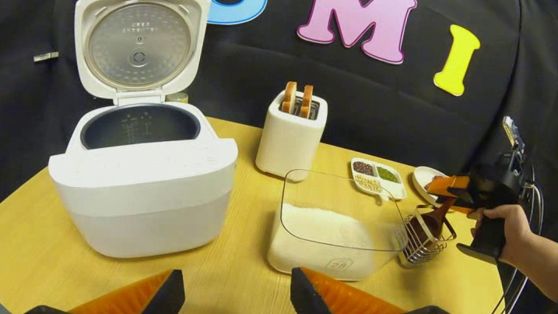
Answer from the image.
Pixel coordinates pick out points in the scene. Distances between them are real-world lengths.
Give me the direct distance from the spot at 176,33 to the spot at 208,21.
Approx. 32.1 cm
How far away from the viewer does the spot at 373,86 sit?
Approx. 71.2 cm
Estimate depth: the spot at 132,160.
Approx. 22.4 cm
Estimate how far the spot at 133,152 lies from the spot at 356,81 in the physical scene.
Approx. 66.8 cm
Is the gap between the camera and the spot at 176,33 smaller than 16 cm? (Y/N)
N
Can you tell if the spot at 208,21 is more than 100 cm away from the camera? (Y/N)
N
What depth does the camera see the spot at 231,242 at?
Approx. 38.1 cm
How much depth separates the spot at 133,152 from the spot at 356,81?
Approx. 47.4 cm
